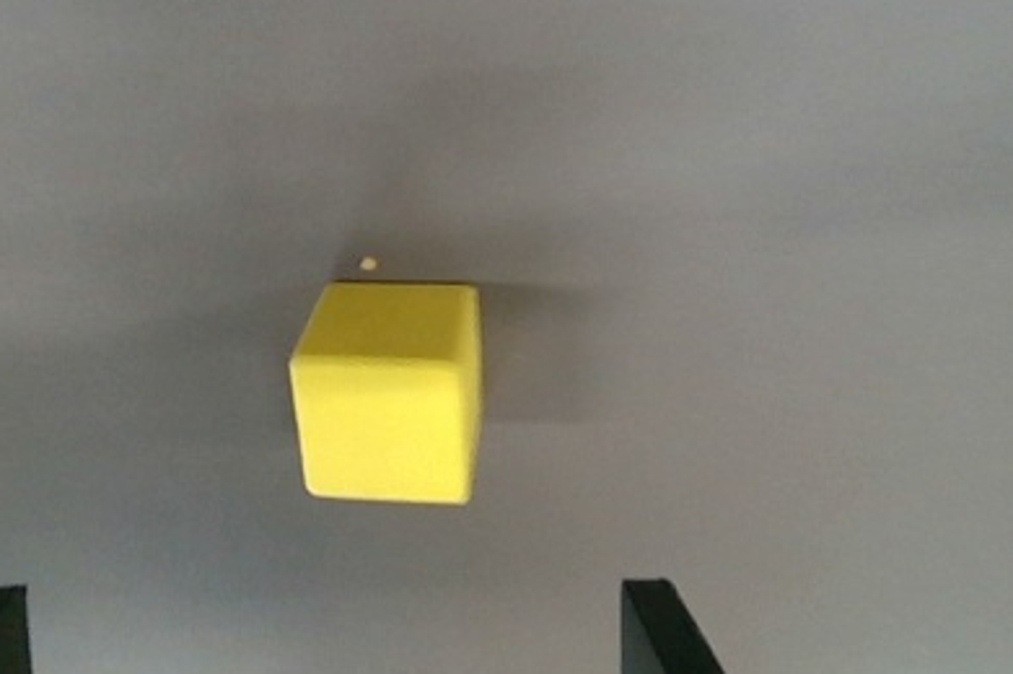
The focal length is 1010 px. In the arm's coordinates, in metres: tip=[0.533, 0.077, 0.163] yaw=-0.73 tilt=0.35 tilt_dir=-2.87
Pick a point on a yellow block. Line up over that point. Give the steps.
Yellow block: at (387, 395)
Spot straight below the gripper: (453, 217)
Error right in the picture ≈ -0.012 m
Error up in the picture ≈ -0.033 m
Picture right, in the arm's axes = (cos(yaw), sin(yaw)) = (cos(-0.73), sin(-0.73)) = (0.745, -0.667)
Picture up, in the arm's axes = (-sin(yaw), cos(yaw)) = (0.667, 0.745)
Move = error right × picture right + error up × picture up = -0.012 × (0.745, -0.667) + (-0.033) × (0.667, 0.745) = (-0.031, -0.017) m
New position = tip + move = (0.533, 0.077) + (-0.031, -0.017) = (0.502, 0.060) m
Length of the move = √((-0.031)² + (-0.017)²) = 0.035 m
Lined up before the move (within 0.02 m)? 0.035 ≥ 0.02, so no
